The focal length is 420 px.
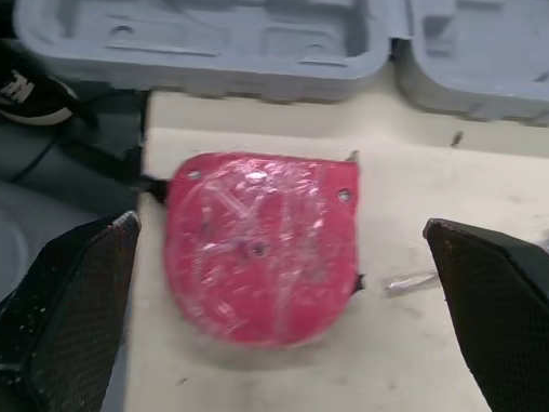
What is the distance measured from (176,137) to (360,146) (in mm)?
66

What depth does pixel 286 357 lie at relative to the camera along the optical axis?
0.135 meters

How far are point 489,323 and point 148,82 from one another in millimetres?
119

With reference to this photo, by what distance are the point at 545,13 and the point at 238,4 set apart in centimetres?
12.5

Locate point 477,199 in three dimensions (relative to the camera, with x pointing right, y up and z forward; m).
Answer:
(0.073, 0.002, 0.155)

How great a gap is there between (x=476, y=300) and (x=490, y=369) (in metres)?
0.012

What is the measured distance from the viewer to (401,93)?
6.36 inches

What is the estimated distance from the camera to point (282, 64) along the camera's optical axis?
132 millimetres

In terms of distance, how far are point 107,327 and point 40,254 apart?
1.8cm

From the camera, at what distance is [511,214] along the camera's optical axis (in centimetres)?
15.5

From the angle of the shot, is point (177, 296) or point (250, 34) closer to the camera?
point (177, 296)

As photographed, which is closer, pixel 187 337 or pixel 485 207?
pixel 187 337

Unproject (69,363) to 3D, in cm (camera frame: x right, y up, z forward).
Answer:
(-3.1, -2.4, 6.2)

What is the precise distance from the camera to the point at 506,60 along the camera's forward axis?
0.166m

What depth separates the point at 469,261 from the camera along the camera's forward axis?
0.085m

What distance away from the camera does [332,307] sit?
12.4cm

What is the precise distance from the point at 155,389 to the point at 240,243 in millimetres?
52

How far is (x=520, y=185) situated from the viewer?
158mm

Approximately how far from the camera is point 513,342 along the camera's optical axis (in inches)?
2.81

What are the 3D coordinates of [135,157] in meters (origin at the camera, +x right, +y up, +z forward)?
(-0.049, 0.017, 0.145)

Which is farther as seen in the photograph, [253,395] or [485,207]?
[485,207]
